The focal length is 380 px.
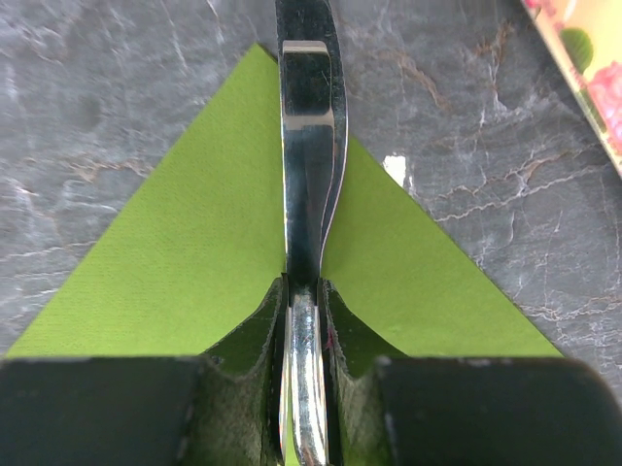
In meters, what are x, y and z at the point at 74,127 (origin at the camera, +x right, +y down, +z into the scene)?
(-0.087, -0.039, 0.140)

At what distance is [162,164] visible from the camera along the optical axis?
0.143 m

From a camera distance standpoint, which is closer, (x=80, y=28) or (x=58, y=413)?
(x=58, y=413)

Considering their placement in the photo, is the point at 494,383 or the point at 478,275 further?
the point at 478,275

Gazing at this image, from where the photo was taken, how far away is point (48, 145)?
14.2 centimetres

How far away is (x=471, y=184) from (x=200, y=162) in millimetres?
103

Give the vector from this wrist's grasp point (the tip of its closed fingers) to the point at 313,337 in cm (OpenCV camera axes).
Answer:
(0.4, 2.2, 0.8)

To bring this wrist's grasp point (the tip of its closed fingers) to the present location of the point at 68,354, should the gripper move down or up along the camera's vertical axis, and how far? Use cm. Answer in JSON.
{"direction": "down", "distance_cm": 3.6}

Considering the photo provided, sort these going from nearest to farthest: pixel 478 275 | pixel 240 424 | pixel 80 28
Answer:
pixel 240 424 < pixel 80 28 < pixel 478 275

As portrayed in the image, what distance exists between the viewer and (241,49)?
129 mm

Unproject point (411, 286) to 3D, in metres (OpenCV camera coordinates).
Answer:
(0.043, 0.022, 0.159)

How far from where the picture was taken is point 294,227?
0.141 meters

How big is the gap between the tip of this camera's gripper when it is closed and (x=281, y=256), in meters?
0.016

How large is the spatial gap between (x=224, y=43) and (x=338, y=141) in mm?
51

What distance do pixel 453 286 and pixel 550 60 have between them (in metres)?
0.090

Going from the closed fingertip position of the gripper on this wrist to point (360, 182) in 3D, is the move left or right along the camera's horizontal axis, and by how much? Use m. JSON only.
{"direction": "right", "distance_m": 0.021}

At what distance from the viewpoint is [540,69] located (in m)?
0.129

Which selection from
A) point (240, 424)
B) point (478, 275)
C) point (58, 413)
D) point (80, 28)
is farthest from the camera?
point (478, 275)

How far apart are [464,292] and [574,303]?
4.9 centimetres

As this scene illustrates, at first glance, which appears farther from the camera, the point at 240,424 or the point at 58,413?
the point at 240,424

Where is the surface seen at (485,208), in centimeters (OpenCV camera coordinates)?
(6.8, -1.0, 14.7)

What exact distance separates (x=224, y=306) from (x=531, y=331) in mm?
135

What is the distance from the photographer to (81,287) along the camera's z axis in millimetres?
164

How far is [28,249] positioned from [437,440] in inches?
7.13

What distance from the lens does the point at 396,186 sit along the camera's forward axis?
0.144m

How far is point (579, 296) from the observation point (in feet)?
0.523

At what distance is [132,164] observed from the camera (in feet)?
0.472
